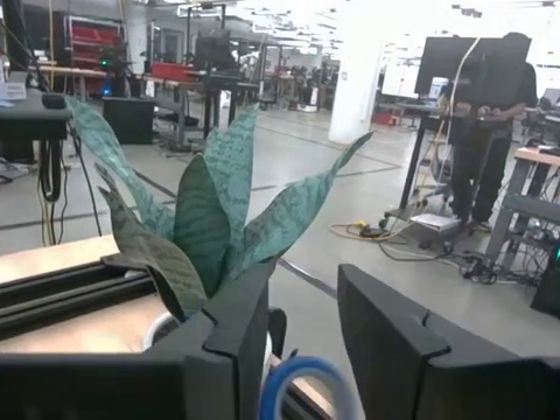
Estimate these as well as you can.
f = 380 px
Question: Need depth of the spot at column 518, row 242 from the camera. Roughly is fine.
Answer: 2.6 meters

Question: From this vantage point, how far off is the spot at column 149, row 165? Roughly is fine.
Answer: 3.9 meters

Question: Say how much deeper the spot at column 79, row 25 sits than the person at column 488, row 128. Roughly is fine.
Answer: 1.6 meters

Question: How far from the camera would you say the spot at column 162, row 191 is? Roughly is fine.
Answer: 3.2 meters

